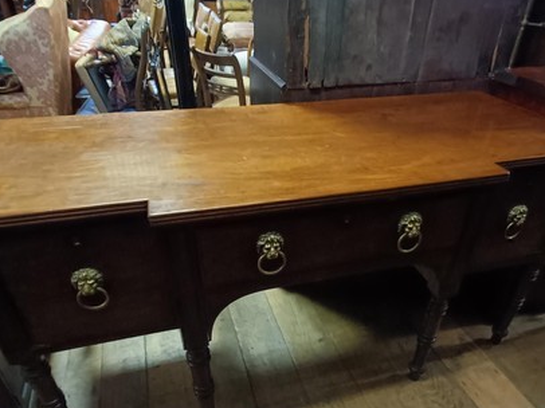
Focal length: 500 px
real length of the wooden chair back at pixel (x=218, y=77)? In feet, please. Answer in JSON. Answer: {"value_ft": 1.6}
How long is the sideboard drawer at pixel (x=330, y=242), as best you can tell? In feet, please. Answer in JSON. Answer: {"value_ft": 2.7}
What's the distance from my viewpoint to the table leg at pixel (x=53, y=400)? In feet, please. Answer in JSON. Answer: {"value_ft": 5.3}
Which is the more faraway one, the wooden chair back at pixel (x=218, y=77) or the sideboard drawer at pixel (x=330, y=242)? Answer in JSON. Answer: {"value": "wooden chair back"}
